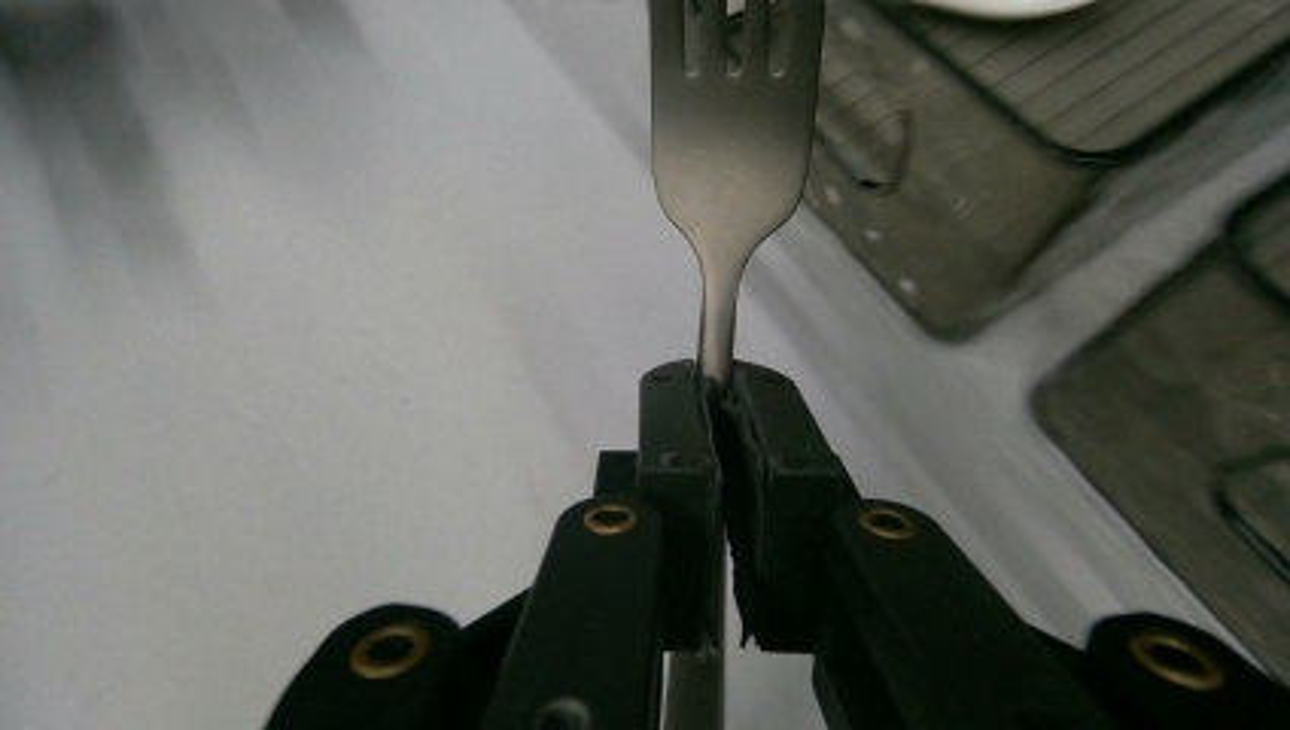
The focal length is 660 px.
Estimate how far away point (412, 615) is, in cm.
6.1
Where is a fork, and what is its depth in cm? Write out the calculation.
Pixel: (731, 107)
Opposite edges: (658, 193), (798, 193)
Size in pixels = 798 - 658 = 140 px
True size ~ 2.1 cm
Depth = focal length * true size / size in pixels = 660 * 2.1 / 140 = 9.9 cm
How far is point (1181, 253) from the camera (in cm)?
17.9
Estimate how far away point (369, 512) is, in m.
0.180
